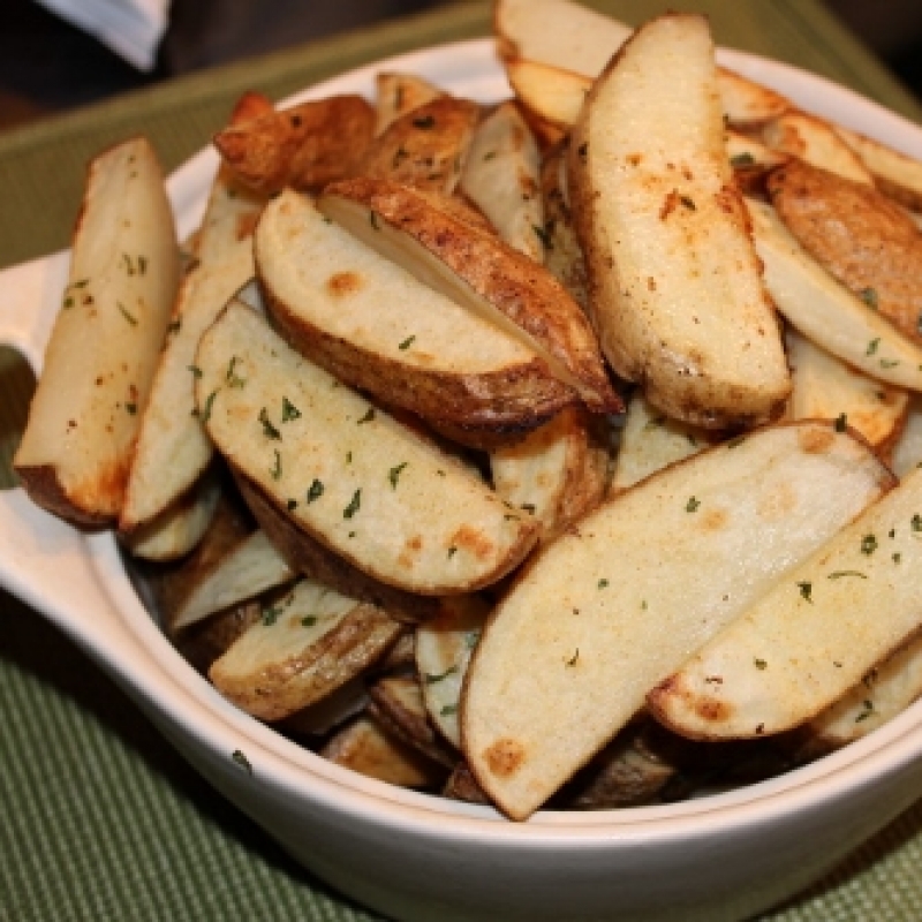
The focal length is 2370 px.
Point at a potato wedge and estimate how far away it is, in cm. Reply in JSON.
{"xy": [637, 610], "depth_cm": 40.4}
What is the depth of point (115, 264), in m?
0.469
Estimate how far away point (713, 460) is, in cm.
41.4
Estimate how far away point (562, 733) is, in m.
0.400
